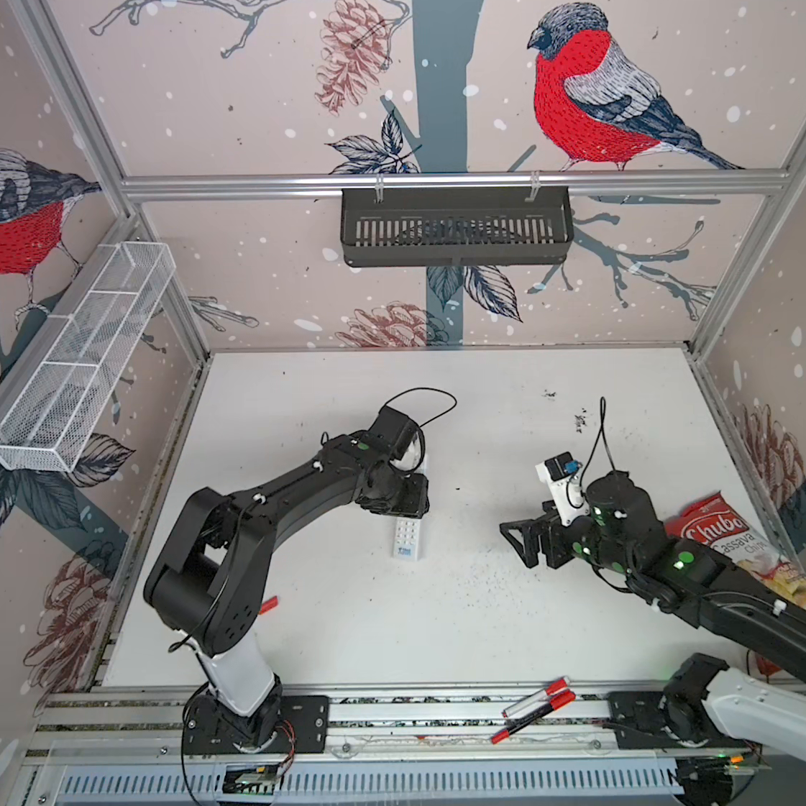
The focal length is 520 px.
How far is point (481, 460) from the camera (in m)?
1.065
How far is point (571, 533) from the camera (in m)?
0.696
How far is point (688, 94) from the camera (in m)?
0.872
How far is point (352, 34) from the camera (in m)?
0.819
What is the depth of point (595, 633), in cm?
83.1
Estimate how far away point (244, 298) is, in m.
1.199
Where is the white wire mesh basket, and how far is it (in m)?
(52, 416), 0.732 m
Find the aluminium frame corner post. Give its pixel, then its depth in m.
(37, 22), 0.759 m
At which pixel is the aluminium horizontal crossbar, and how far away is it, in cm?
(525, 184), 94.4 cm
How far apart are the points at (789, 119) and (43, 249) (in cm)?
123.6
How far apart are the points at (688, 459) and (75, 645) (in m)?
1.146
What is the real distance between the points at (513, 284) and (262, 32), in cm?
66.1
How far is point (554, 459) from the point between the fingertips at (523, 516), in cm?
14.2
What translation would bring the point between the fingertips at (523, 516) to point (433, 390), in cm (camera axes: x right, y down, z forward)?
-13.8, -19.4, -1.7
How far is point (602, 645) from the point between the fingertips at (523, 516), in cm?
24.3
